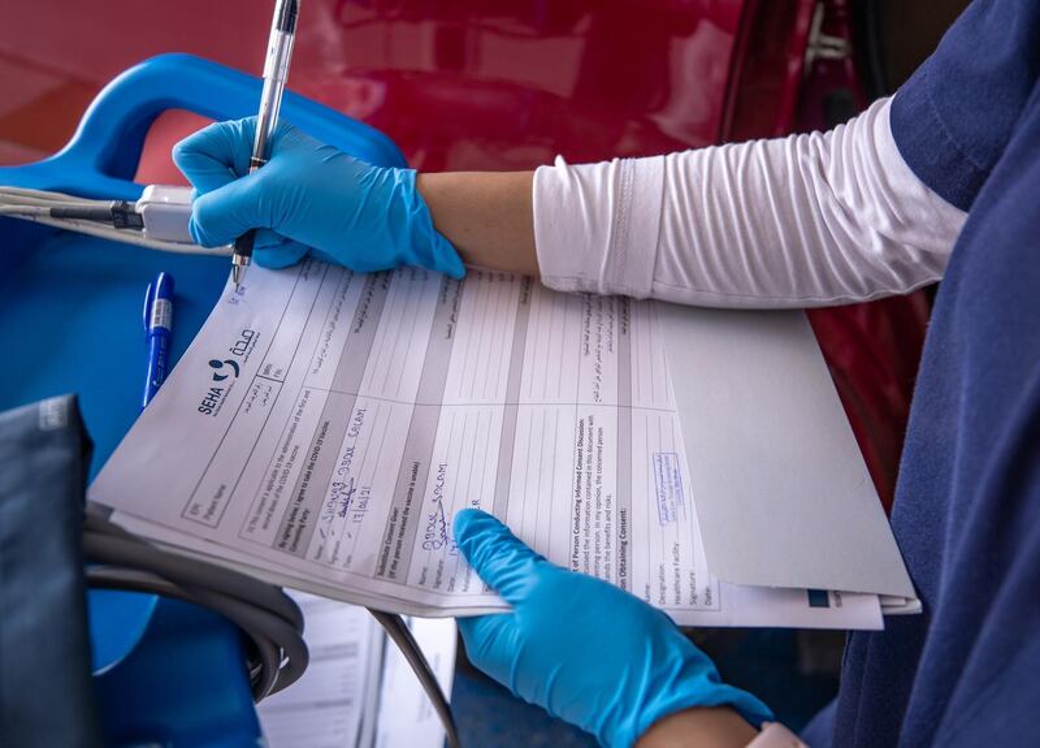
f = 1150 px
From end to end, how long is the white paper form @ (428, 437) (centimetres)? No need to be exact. 30 cm
